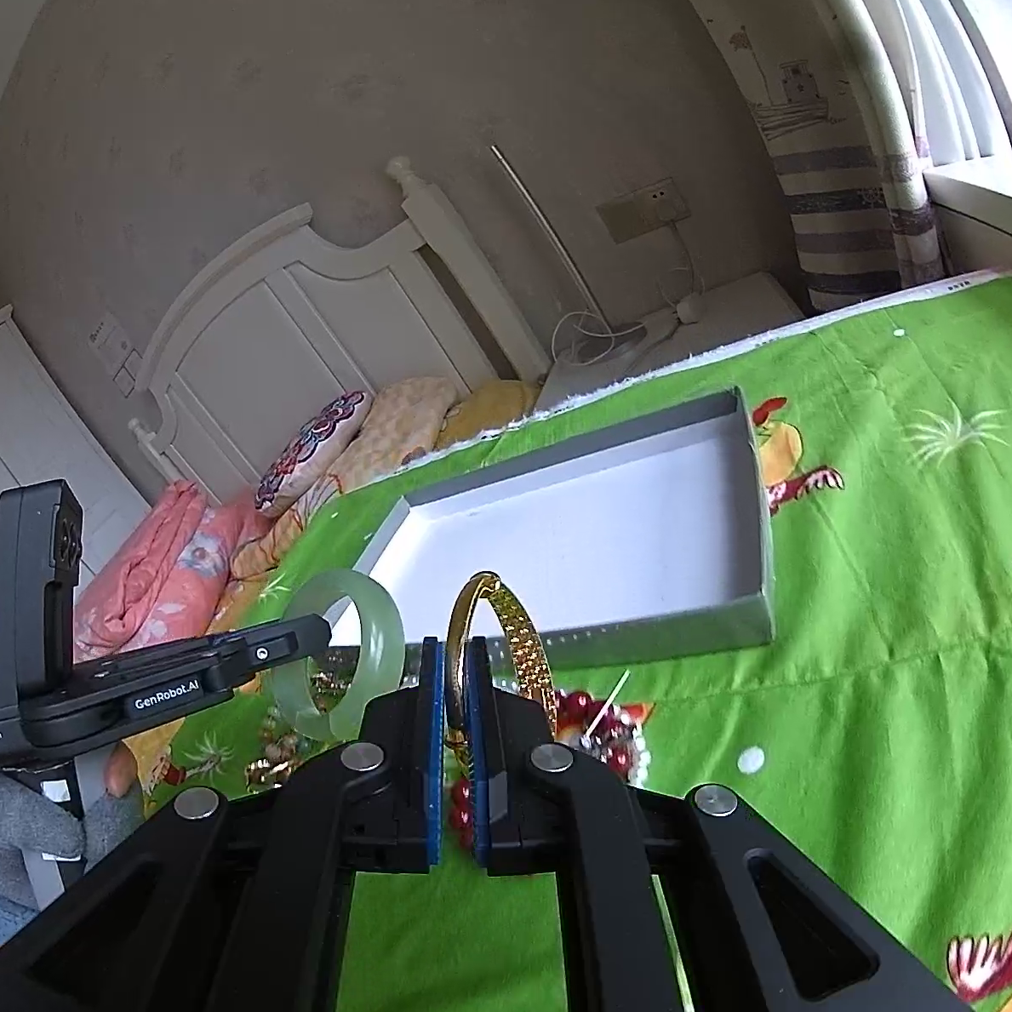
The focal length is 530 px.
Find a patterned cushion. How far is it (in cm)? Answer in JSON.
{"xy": [325, 433], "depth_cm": 109.7}
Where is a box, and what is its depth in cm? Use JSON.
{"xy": [632, 537], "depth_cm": 28.3}
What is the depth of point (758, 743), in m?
0.155
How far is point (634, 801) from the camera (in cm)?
7.1
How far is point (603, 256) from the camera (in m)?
0.937
